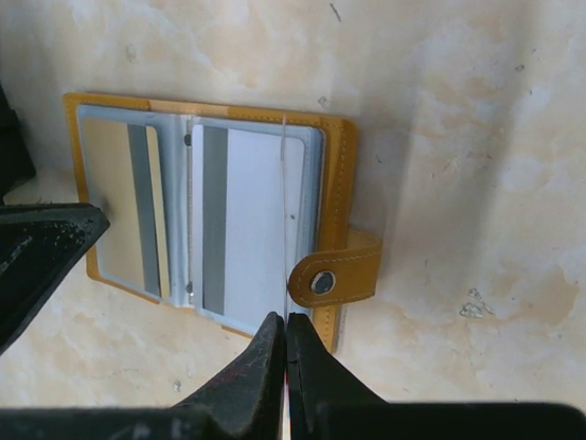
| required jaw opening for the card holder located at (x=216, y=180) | 10 centimetres |
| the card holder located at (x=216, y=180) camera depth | 19 centimetres |
